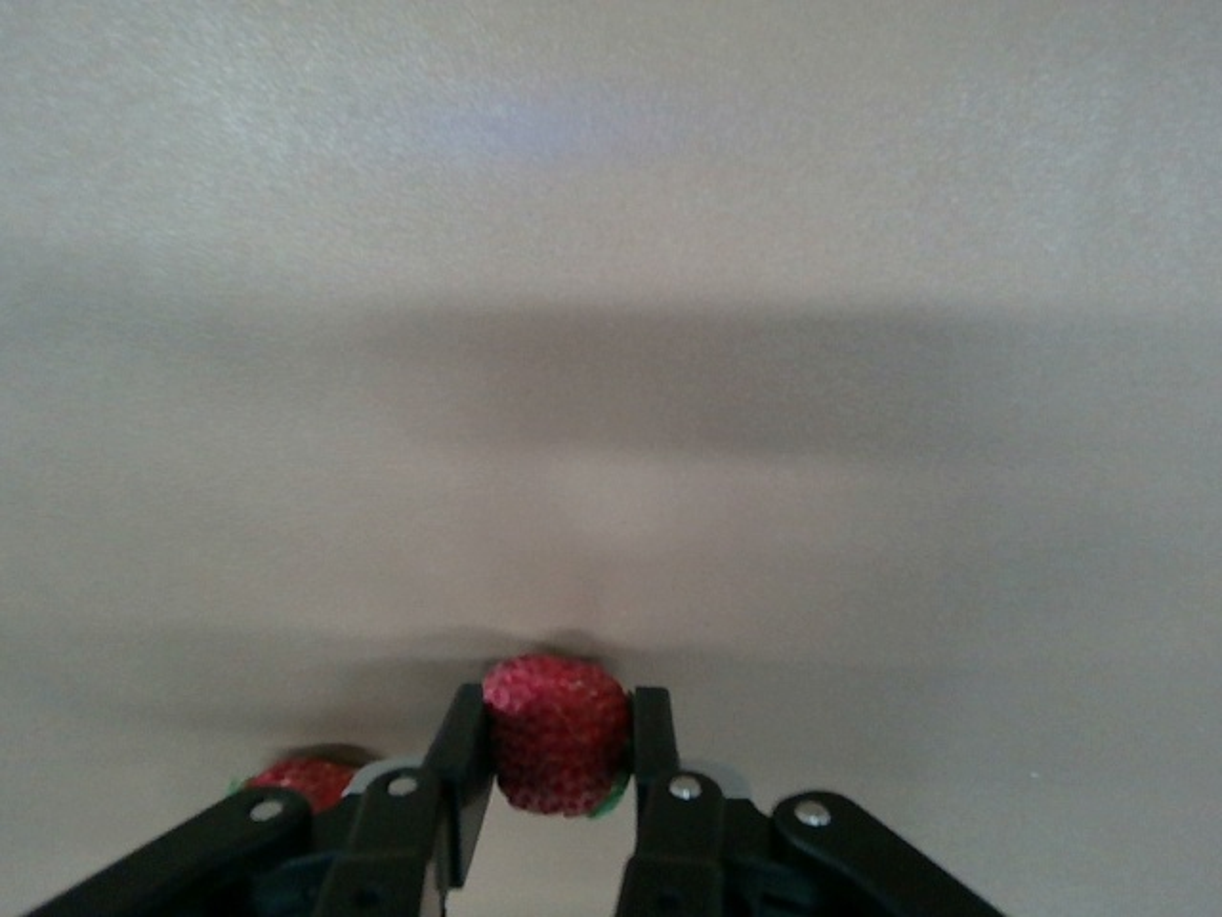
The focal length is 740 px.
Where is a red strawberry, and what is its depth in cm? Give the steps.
Location: (558, 707)
Opposite edges: (556, 658), (556, 812)
Apparent span = 812 − 658 = 154 px
True span ≈ 3.0 cm
Distance from the camera = focal length × true span ÷ apparent span = 740 × 3.0 ÷ 154 = 14.4 cm
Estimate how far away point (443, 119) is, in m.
0.136
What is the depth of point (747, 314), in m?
0.149
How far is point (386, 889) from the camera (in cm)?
8.9
